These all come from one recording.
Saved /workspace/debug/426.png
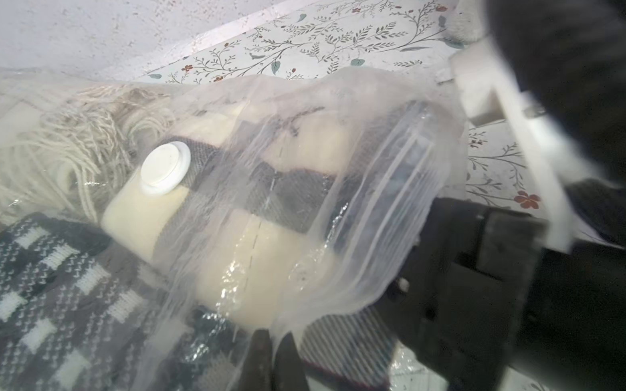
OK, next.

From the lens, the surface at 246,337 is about 158 millimetres away.
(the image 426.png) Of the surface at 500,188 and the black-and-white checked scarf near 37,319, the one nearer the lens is the black-and-white checked scarf near 37,319.
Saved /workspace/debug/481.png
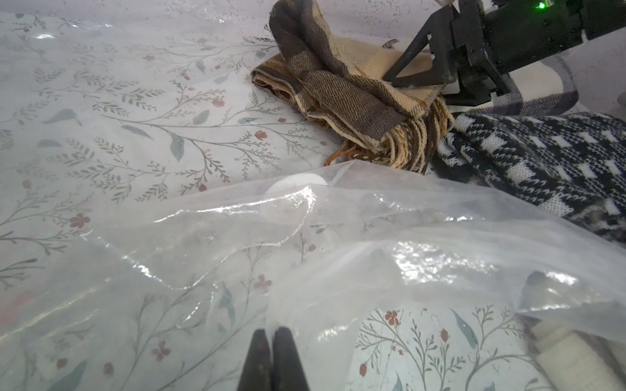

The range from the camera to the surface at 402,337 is 228 millimetres.
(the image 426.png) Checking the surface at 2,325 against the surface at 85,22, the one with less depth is the surface at 2,325.
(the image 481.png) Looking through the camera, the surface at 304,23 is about 301 millimetres away.
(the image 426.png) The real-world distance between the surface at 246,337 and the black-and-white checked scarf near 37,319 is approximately 121 millimetres.
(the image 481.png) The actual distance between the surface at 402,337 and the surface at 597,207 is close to 184 millimetres.
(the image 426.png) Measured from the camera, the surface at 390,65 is 363 millimetres away.
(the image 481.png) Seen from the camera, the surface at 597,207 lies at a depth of 246 millimetres.
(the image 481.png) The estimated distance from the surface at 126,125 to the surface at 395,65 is 302 millimetres.
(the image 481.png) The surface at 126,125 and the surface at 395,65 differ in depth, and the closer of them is the surface at 126,125.
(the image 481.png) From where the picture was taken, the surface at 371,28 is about 530 millimetres away.
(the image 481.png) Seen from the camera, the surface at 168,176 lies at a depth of 250 millimetres.
